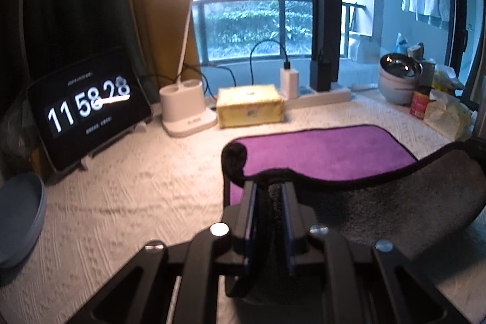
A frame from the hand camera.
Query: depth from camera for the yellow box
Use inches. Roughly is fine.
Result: 15 inches.
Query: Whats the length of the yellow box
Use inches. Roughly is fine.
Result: 5 inches.
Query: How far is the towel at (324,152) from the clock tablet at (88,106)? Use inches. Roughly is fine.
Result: 17 inches.
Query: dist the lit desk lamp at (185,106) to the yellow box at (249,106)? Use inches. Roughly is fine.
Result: 5 inches.
